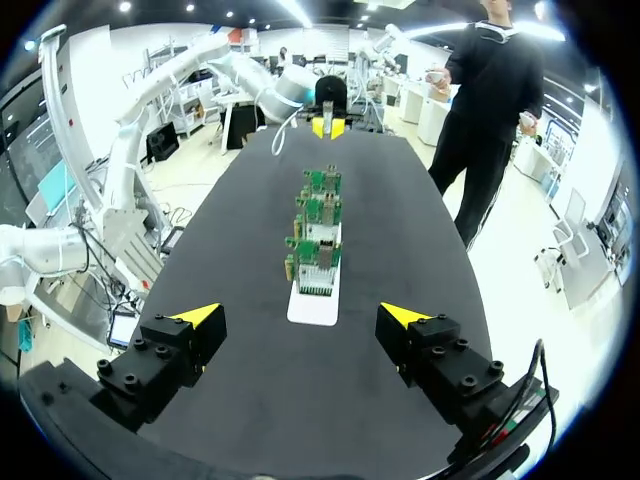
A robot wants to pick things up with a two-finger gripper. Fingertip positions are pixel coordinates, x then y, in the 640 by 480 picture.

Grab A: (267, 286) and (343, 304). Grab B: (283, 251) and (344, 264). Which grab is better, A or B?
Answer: B

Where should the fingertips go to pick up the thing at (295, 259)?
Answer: [[282, 245], [346, 267]]

